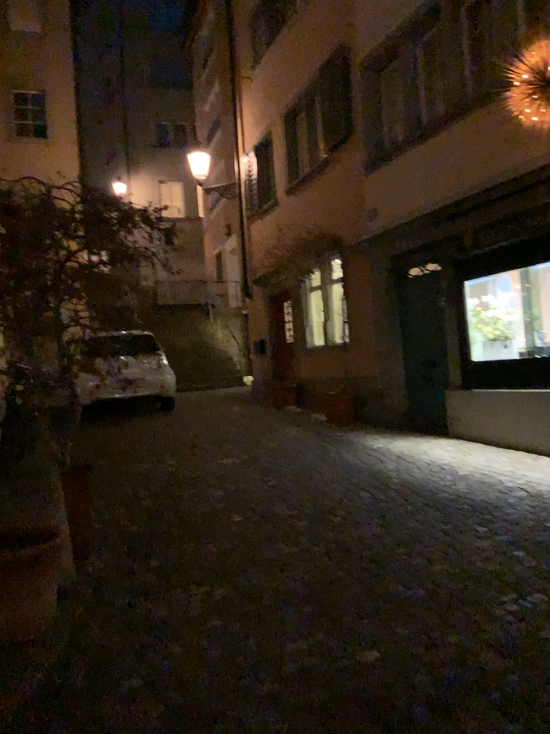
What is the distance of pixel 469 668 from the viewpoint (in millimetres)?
2365

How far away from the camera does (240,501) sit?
4973 mm

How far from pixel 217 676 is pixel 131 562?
150 cm

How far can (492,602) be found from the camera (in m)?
2.88

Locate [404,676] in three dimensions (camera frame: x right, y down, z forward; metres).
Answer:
(0.50, 1.23, 2.36)

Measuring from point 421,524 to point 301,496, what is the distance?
1.17 meters

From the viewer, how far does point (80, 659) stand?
2.63 m

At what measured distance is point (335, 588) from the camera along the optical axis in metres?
3.21

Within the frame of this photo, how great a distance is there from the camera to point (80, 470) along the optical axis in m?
3.82

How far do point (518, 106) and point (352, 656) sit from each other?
4021mm

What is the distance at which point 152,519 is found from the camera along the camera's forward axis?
4723 millimetres

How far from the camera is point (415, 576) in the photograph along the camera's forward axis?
129 inches

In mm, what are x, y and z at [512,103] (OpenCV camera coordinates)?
(1807, -1932, 4602)

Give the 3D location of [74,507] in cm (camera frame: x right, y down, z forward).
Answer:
(-122, 91, 373)

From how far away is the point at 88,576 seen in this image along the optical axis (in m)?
3.55

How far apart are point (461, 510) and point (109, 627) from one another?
254cm
